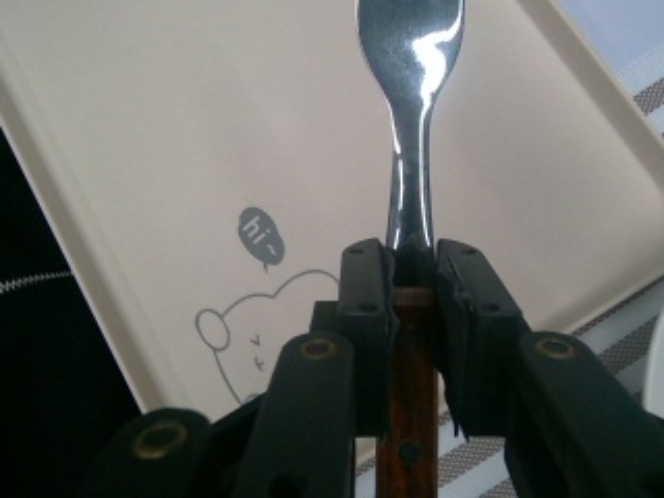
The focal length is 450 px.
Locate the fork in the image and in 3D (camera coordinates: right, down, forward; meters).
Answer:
(411, 156), at (0.017, -0.020, 0.096)

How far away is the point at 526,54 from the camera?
220 mm

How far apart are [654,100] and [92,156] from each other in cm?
28.9

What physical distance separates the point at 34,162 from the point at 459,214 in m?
0.221

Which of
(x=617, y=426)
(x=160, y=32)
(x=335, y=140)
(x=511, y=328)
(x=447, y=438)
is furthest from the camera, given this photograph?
(x=160, y=32)

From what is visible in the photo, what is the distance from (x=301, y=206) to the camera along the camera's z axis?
0.227 metres

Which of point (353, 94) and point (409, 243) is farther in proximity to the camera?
point (353, 94)

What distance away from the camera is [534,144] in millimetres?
214

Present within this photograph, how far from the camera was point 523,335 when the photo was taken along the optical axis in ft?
0.237

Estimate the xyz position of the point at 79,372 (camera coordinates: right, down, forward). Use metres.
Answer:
(-0.128, 0.063, 0.240)

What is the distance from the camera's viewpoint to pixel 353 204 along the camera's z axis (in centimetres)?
22.3

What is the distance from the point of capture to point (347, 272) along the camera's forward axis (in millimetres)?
89

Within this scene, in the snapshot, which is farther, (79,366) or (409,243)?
(79,366)

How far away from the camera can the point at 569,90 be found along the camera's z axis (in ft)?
0.703

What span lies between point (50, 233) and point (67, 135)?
0.055 meters

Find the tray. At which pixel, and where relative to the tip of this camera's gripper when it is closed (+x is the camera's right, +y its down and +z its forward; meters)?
[189, 133], offset (-0.091, -0.067, 0.130)

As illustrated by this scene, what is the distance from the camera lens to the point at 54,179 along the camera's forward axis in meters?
0.249

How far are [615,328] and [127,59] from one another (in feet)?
0.936

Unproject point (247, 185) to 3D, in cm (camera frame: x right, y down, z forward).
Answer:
(-4.2, -3.2, 23.3)
